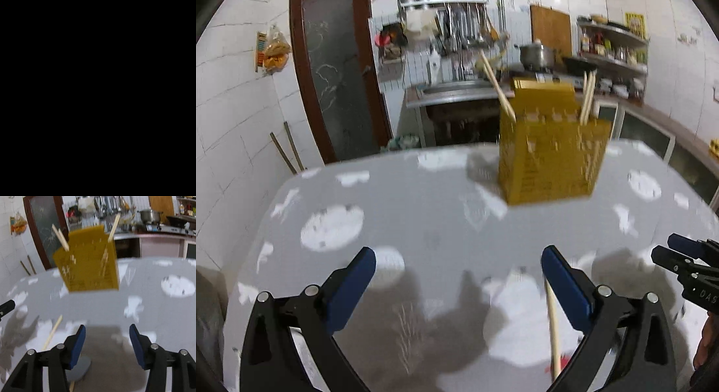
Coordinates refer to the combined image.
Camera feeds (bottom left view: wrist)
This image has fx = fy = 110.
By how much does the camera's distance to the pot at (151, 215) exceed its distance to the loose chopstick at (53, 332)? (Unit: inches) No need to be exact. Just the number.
24
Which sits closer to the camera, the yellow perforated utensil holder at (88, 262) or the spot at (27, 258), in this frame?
yellow perforated utensil holder at (88, 262)
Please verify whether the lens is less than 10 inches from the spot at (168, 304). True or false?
true
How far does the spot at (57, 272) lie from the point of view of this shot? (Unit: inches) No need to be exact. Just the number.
17
